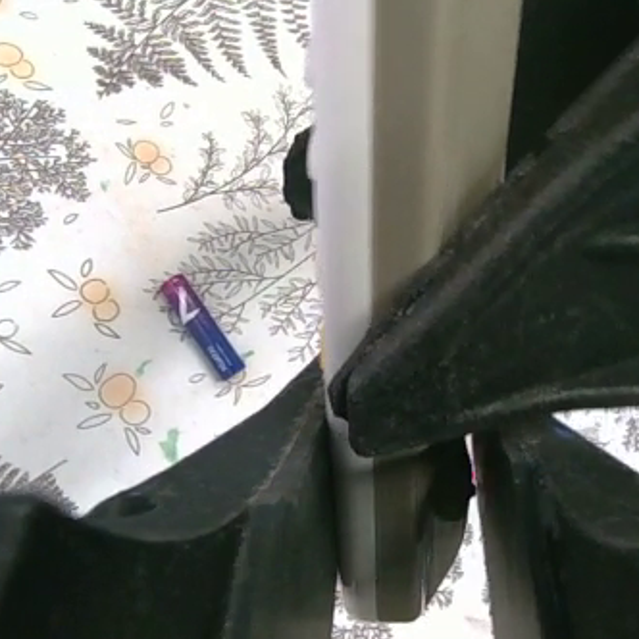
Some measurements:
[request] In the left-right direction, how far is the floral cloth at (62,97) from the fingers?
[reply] 13.4 cm to the left
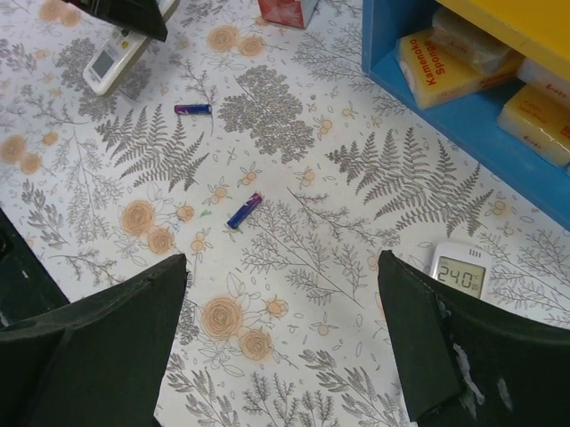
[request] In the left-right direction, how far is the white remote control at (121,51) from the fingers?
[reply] 16.8 cm to the left
